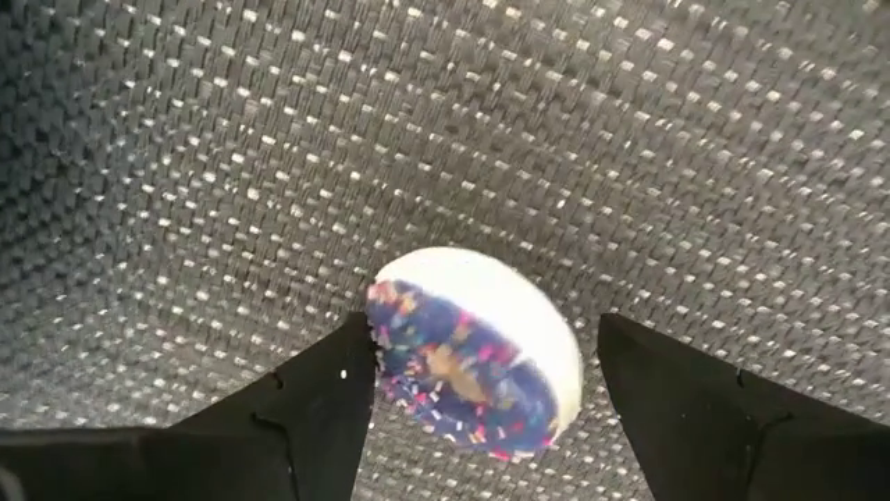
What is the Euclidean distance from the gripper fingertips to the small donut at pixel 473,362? ~2.1 cm
